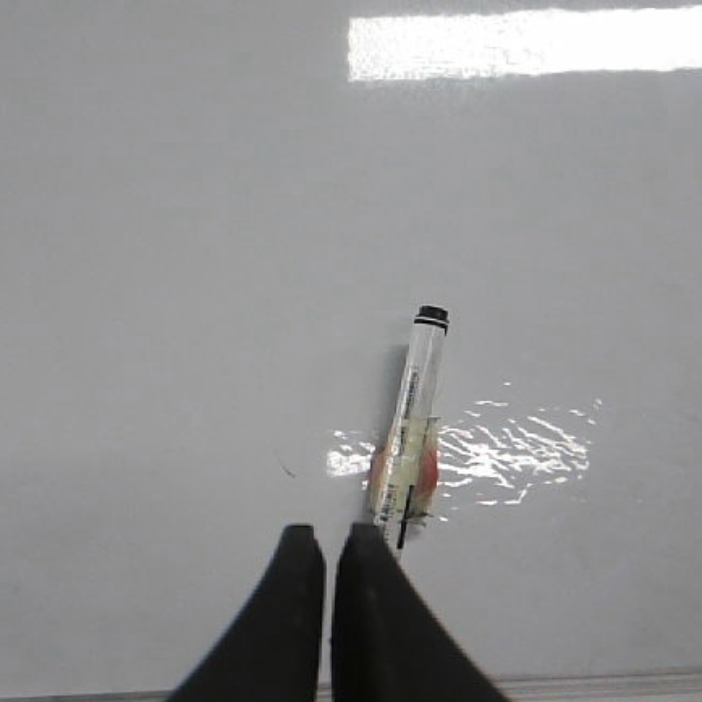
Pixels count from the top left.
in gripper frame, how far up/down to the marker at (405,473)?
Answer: down 9.8 cm
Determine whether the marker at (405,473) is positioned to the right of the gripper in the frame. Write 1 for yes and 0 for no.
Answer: 1
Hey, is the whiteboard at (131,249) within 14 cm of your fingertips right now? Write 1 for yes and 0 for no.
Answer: 0
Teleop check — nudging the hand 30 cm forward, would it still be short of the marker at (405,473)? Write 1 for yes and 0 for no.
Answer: 0
